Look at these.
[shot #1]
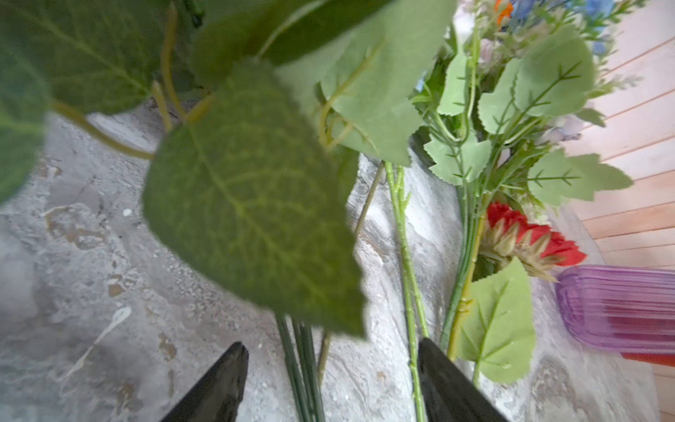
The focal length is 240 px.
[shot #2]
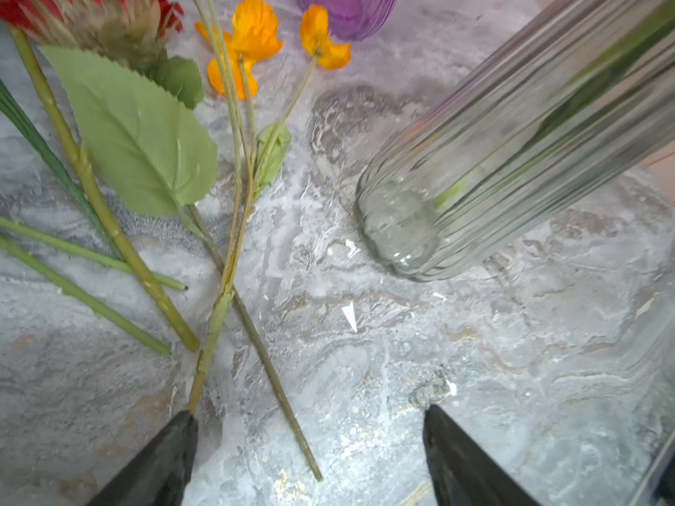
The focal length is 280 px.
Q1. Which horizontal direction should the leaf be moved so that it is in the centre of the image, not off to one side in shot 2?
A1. right

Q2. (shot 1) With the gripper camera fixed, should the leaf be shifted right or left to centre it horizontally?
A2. left

